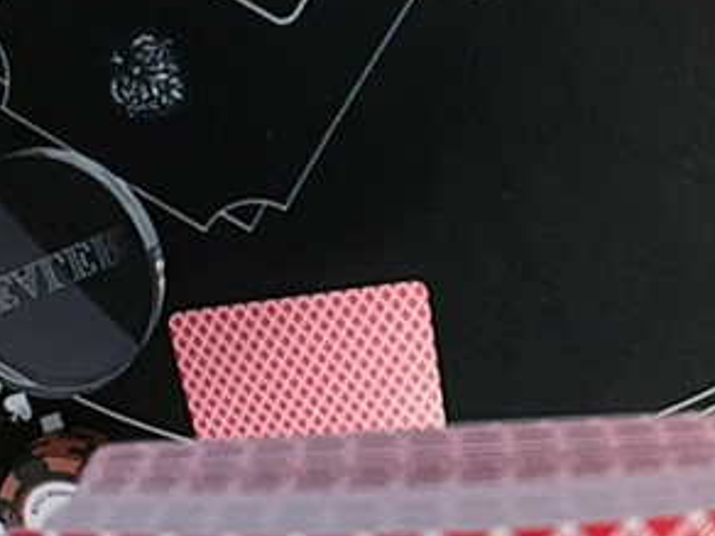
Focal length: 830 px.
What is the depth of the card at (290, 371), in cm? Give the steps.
Physical size: about 6.3 cm
Endpoints: (184, 386), (434, 352)
Size in pixels = sqrt((434 - 184)^2 + (386 - 352)^2) = 252 px
Distance = focal length * physical size / size in pixels = 830 * 6.3 / 252 = 20.8 cm
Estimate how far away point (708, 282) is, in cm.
20.2
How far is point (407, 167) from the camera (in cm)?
18.6
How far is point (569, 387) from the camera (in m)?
0.206
